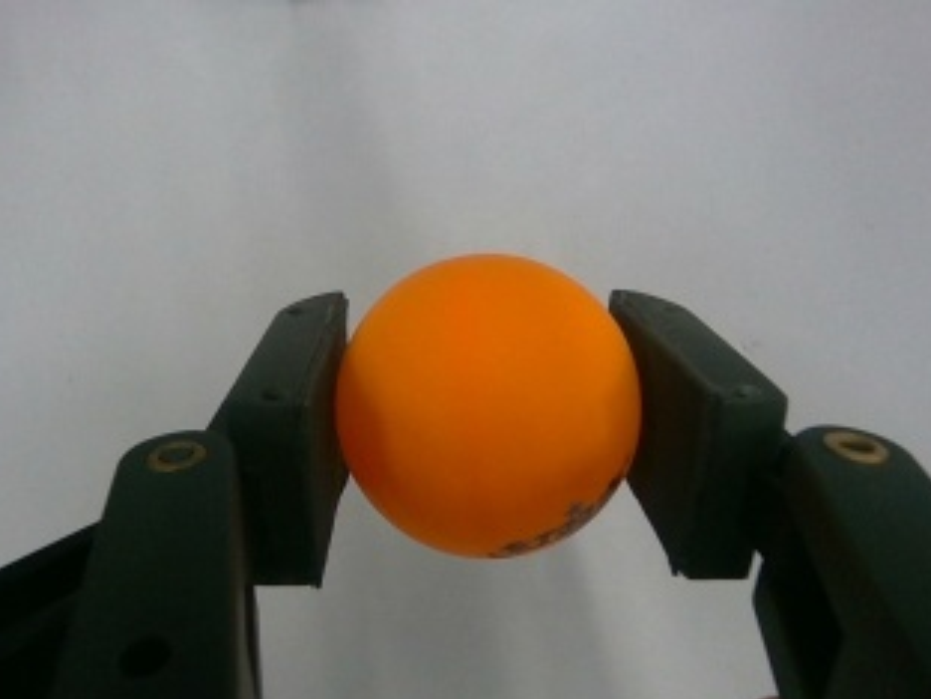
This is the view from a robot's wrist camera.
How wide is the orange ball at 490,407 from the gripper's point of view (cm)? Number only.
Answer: 4.1
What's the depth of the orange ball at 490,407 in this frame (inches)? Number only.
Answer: 3.2
